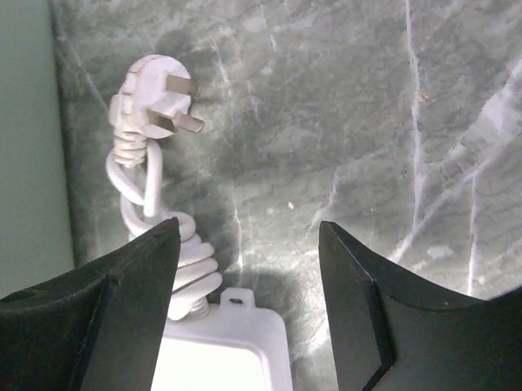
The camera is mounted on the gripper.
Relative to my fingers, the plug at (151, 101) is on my left.
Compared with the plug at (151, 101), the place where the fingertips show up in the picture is lower.
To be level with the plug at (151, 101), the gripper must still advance 3.8 centimetres.
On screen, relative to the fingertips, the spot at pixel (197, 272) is lower.
